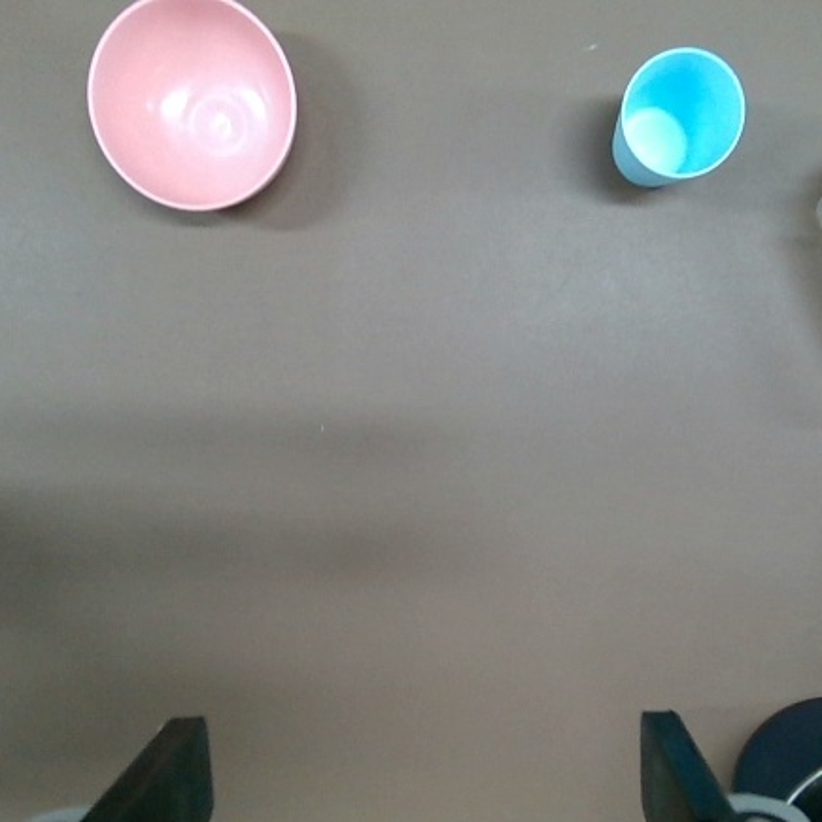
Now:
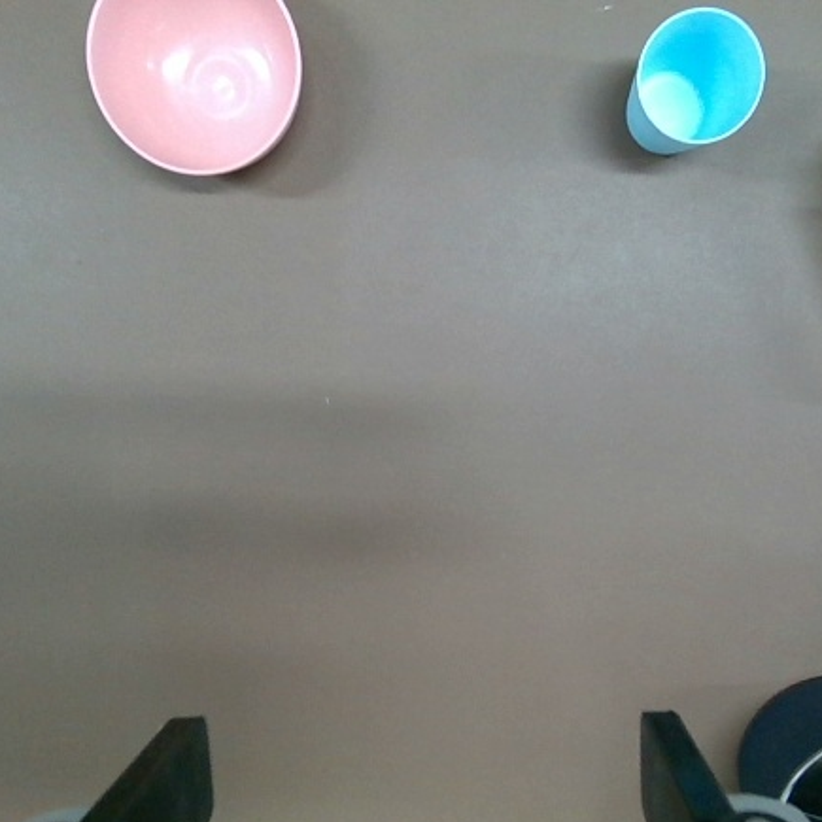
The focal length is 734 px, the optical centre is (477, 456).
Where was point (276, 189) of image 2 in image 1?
[272, 223]
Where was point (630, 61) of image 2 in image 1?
[615, 98]
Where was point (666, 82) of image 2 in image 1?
[650, 117]
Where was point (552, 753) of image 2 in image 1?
[548, 778]
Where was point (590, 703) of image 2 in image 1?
[585, 728]
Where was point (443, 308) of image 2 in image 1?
[435, 338]
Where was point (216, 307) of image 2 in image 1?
[213, 337]
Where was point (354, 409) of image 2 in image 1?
[348, 436]
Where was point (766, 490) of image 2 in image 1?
[756, 513]
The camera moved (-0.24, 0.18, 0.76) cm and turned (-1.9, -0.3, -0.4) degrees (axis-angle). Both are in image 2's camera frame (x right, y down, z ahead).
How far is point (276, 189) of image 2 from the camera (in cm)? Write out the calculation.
In image 1: (272, 223)
Lens distortion: small
Without the rotation = (272, 223) rotated by (1.9, 0.3, 0.4) degrees = (276, 195)
Disparity in y = 195 - 189 = 6 px, too small to triangulate
Estimated depth ≈ 51.9 cm
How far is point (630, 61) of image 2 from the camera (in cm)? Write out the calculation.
In image 1: (615, 98)
Lens distortion: small
Without the rotation = (615, 98) rotated by (1.9, 0.3, 0.4) degrees = (624, 68)
Disparity in y = 68 - 61 = 7 px, too small to triangulate
Estimated depth ≈ 50.7 cm
